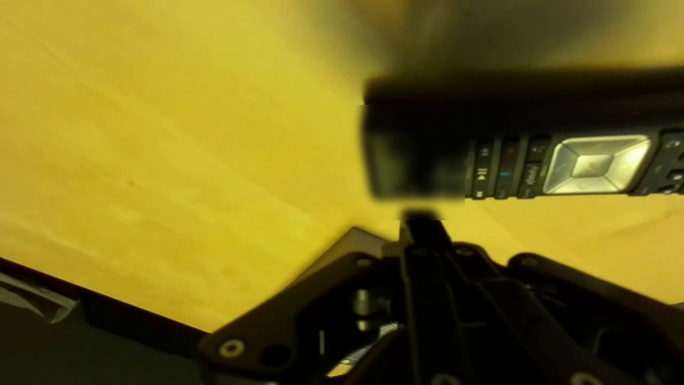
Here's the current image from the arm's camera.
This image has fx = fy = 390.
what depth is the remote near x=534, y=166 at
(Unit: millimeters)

158 mm

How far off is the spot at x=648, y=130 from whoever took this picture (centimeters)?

14.4 cm

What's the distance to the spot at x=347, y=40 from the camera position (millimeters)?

155 mm

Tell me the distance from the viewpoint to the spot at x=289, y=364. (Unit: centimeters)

8.6 cm

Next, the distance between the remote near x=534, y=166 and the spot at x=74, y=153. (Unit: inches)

9.5 in

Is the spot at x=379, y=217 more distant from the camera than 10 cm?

yes

